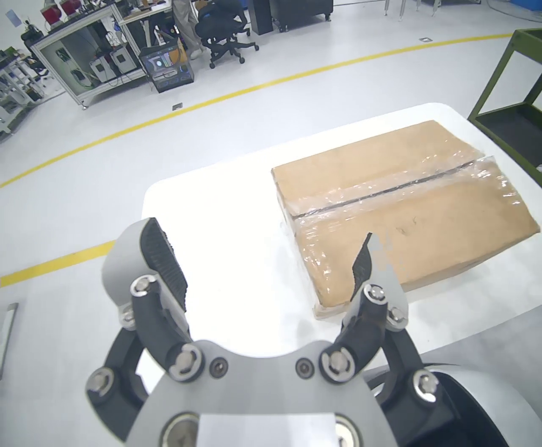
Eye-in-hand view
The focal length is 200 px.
[request] Camera-to-pixel column 423, row 17 range? Reply in plain English.
[reply] About 236 cm from the camera.
[request] Camera-to-pixel column 134, row 339 range? Reply in plain English.
[reply] About 8 cm from the camera.
[request] Camera-to-pixel column 310, row 143 range? Reply in plain English.
[reply] About 60 cm from the camera.
[request] Camera-to-pixel column 186, row 35 range? Reply in plain English.
[reply] About 249 cm from the camera.
[request] Camera-to-pixel column 80, row 297 range? Reply in plain English.
[reply] About 116 cm from the camera.
